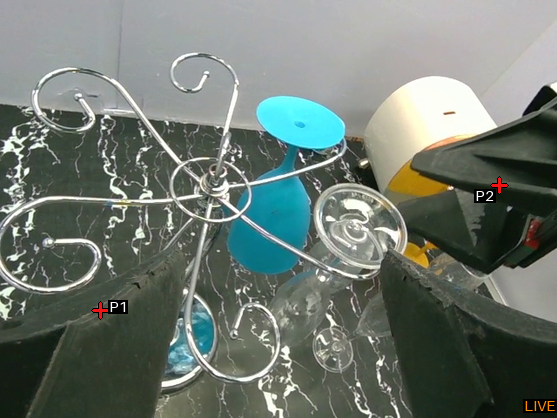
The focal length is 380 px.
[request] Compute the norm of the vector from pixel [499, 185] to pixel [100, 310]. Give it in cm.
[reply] That's roughly 20.5 centimetres.
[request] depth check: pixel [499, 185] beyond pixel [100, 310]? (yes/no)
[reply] yes
